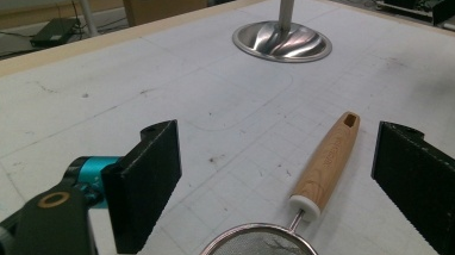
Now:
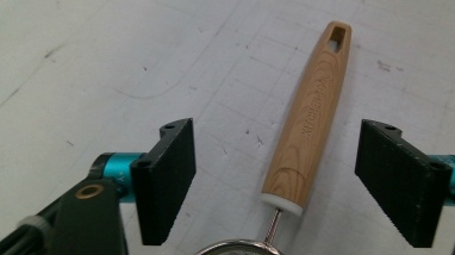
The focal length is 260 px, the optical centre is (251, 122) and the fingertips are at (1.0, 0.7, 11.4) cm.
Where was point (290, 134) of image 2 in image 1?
[314, 162]
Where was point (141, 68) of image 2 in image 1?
[207, 112]
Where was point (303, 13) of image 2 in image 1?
[326, 106]
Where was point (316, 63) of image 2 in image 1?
[335, 129]
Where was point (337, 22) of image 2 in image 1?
[351, 112]
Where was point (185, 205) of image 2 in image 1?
[224, 202]
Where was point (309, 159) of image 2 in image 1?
[327, 179]
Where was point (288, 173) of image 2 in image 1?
[313, 184]
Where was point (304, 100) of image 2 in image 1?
[325, 147]
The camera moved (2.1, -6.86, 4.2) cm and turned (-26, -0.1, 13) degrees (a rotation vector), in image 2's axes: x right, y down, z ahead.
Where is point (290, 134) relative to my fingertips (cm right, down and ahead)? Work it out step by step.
In image 1: (314, 162)
Lens distortion: small
With the camera's turn undone = (314, 162) rotated by (26, 0.1, -13) degrees = (311, 26)
Parallax in y = 26 - 134 = -108 px
Pixels from centre = 26 - 122 = -96 px
Depth = (focal length * move down - pixels from centre * move ahead) / parallax = (260 * (-6.86) - (-96) * 4.2) / (-108) = (-1783.6 - (-403.2)) / (-108) = -1380.4 / (-108) = 12.8 cm
Right of the camera = (x - centre x) * depth / focal length = (290 - 251) * 12.8 / 260 = 1.9 cm
Down from the camera = (y - centre y) * depth / focal length = (134 - 122) * 12.8 / 260 = 0.6 cm
Offset = (right, down, depth) - fingertips = (1.9, 0.6, 12.8) - (1.0, 0.7, 11.4) = (0.9, -0.1, 1.4) cm
Would closing now pinch that exact spot? maybe
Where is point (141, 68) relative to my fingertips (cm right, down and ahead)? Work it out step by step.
In image 1: (207, 112)
Lens distortion: small
With the camera's turn undone = (207, 112) rotated by (26, 0.1, -13) degrees = (186, -4)
Parallax in y = -4 - 68 = -72 px
Pixels from centre = -4 - 122 = -126 px
Depth = (focal length * move down - pixels from centre * move ahead) / parallax = (260 * (-6.86) - (-126) * 4.2) / (-72) = (-1783.6 - (-529.2)) / (-72) = -1254.4 / (-72) = 17.4 cm
Right of the camera: about -7.5 cm
Down from the camera: about -3.7 cm
Offset = (right, down, depth) - fingertips = (-7.5, -3.7, 17.4) - (1.0, 0.7, 11.4) = (-8.5, -4.4, 6.0) cm
Would closing now pinch that exact spot? no
